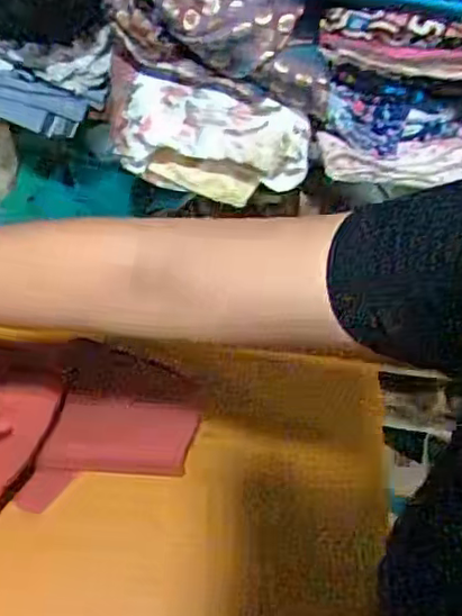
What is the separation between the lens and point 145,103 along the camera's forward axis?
2.220 feet

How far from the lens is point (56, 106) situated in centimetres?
75.0

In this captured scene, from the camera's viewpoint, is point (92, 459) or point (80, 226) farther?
point (92, 459)

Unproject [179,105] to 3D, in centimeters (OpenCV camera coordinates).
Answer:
(-5.4, -20.7, 68.2)

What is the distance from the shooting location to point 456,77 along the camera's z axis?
68.7 cm

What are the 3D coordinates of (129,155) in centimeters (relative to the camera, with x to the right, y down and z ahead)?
(-10.6, -15.9, 69.4)

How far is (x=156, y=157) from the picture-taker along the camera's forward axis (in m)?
0.704

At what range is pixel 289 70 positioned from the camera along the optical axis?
2.181 feet

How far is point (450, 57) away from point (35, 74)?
0.438 metres

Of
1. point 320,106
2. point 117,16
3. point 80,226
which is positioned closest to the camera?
point 80,226

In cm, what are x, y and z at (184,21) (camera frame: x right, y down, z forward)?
(-4.4, -26.9, 62.8)

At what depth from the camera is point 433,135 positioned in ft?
2.429

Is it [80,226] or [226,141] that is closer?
[80,226]

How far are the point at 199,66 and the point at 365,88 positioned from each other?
0.171 metres

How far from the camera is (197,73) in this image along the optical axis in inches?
26.41

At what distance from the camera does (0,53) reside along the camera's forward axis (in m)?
0.724

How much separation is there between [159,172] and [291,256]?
0.425 m

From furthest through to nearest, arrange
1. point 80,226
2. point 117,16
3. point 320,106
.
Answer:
point 320,106 > point 117,16 > point 80,226

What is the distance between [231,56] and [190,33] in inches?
1.75

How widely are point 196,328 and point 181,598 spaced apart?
0.367 meters

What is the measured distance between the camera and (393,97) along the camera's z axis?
27.79 inches

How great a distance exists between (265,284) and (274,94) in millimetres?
403

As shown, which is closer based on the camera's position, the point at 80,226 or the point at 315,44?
the point at 80,226
